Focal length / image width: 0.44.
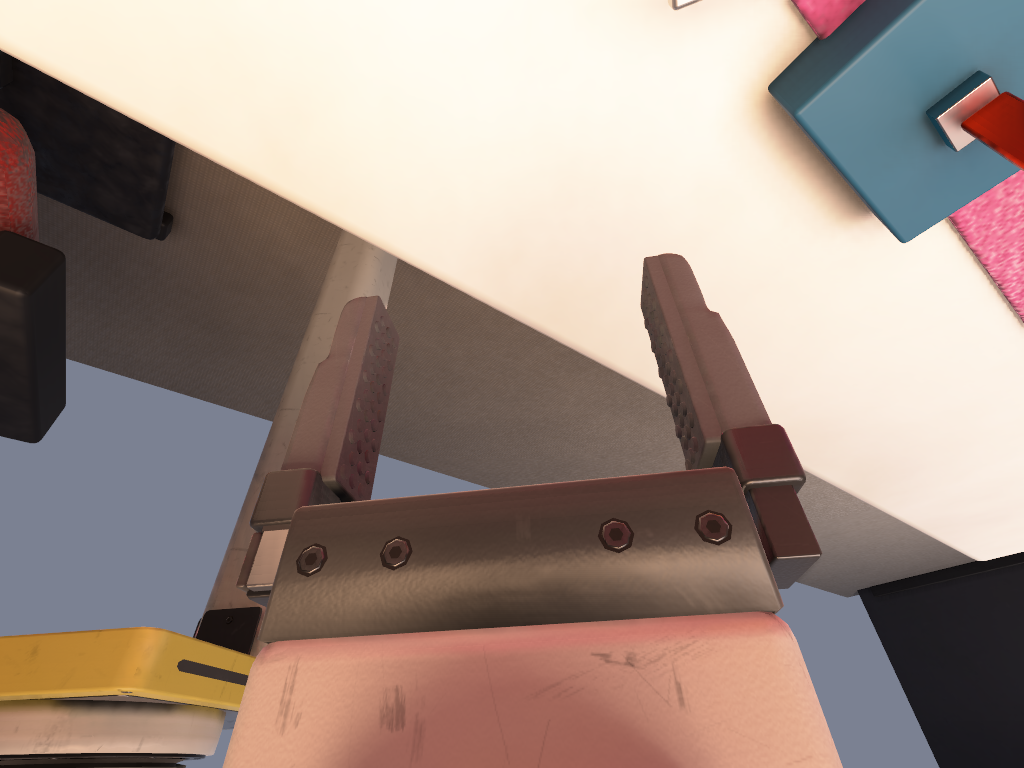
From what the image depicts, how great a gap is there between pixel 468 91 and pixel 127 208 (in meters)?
1.142

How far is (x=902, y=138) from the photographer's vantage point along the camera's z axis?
10.19 inches

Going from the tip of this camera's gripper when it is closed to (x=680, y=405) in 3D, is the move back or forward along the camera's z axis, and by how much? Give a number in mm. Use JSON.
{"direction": "back", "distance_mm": 33}

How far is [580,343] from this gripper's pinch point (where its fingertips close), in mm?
314

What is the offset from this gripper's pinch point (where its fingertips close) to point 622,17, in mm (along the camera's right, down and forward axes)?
(58, -169, 118)

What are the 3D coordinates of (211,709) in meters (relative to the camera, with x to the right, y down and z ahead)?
(-0.194, 0.210, 0.303)

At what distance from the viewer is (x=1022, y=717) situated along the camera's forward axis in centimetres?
289.3

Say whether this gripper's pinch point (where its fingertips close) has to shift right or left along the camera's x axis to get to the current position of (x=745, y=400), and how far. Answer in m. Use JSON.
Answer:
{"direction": "right", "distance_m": 0.043}

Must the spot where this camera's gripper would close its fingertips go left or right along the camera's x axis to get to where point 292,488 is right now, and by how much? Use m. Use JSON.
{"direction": "left", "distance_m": 0.041}

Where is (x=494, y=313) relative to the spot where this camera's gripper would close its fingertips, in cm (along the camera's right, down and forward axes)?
(-5.2, -18.8, 127.6)

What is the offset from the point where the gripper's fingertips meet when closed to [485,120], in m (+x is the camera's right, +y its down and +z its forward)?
(-0.016, -0.136, 0.156)

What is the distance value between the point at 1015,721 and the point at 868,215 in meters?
4.434

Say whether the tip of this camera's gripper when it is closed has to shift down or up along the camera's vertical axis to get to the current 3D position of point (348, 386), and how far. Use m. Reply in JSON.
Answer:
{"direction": "down", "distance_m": 0.024}

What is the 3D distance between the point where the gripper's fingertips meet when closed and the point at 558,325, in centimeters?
29.3

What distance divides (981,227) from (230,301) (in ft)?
5.017

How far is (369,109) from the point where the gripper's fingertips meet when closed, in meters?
0.221

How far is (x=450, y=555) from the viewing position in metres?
0.067

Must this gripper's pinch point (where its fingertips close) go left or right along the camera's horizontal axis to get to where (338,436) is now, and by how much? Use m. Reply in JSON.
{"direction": "left", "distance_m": 0.036}

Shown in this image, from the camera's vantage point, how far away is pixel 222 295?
1328 millimetres

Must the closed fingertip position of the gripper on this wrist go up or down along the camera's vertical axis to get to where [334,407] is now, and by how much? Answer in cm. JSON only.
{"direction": "down", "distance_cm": 2.8}
